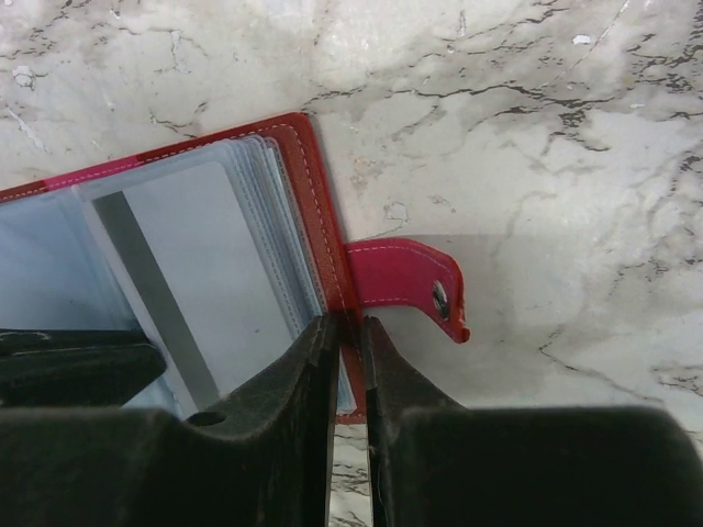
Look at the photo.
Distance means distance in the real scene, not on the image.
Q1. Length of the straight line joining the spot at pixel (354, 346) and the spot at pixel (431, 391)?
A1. 3 in

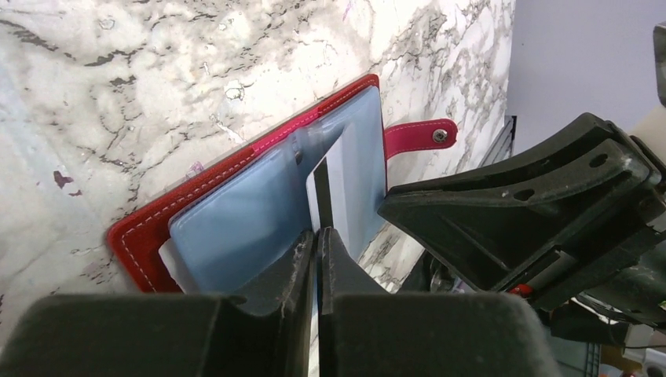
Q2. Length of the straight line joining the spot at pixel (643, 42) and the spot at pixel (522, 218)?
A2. 19 in

